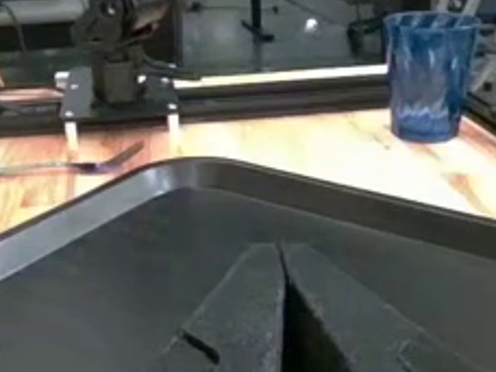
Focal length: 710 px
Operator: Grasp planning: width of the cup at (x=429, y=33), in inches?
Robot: 2.9
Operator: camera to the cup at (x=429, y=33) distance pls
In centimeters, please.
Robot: 64.5
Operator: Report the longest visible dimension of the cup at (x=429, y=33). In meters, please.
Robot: 0.125
